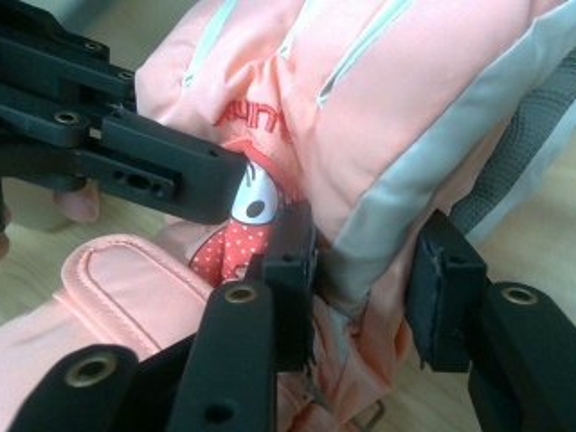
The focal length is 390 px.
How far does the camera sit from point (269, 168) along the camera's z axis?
0.291ft

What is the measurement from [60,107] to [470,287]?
10.5 cm

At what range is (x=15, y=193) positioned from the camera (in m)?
0.232

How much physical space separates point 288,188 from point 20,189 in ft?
0.681

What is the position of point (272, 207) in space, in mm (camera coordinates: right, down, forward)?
(-3, -2, 90)

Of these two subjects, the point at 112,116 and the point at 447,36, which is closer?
the point at 447,36

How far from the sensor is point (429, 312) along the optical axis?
77mm

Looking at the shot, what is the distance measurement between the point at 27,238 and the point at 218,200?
0.796ft

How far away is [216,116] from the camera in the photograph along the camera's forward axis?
0.094 metres

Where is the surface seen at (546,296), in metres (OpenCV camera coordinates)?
(0.045, 0.014, 0.065)

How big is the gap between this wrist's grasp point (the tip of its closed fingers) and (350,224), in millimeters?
31

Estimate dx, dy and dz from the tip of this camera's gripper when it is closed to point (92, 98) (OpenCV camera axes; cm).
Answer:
(-8.3, -4.6, 2.6)

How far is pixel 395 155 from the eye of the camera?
0.235ft

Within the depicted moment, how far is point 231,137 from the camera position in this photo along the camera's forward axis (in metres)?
0.095

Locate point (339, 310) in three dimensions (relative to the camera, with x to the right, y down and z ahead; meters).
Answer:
(0.013, 0.023, 0.094)

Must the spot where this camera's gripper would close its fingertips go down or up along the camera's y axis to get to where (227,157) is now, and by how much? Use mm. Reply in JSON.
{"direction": "up", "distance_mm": 20}

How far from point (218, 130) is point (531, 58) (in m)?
0.065

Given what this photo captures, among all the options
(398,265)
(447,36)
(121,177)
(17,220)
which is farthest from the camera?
(17,220)

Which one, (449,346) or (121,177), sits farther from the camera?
(121,177)

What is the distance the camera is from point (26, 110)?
96 mm

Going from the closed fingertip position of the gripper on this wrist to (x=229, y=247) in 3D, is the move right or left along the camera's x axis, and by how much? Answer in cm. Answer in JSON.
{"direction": "left", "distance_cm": 3.0}

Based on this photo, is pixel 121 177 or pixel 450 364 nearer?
pixel 450 364

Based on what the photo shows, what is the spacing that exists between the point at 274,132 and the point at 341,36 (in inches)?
0.96

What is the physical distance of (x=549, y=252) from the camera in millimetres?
157

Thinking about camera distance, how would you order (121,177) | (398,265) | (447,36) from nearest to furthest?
(447,36) < (398,265) < (121,177)

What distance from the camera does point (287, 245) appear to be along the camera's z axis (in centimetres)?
7.6
